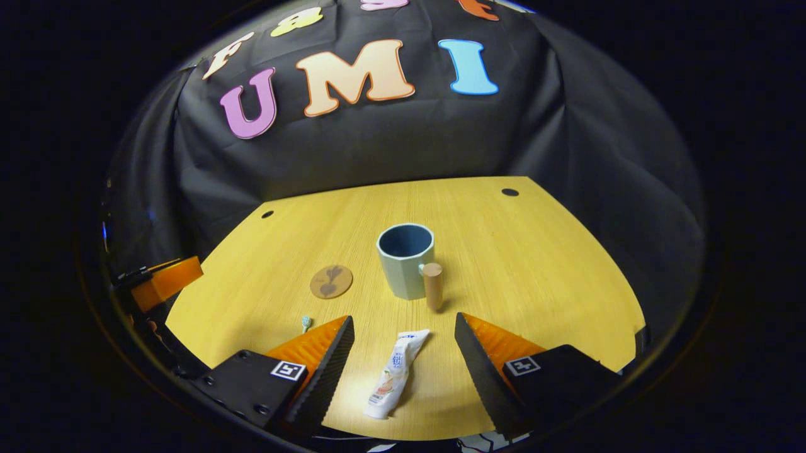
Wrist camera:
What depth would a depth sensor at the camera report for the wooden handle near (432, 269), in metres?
That's 0.214m.
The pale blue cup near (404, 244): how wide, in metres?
Around 0.065m across.
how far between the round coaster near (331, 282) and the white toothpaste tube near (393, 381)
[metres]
They're about 0.226m apart.
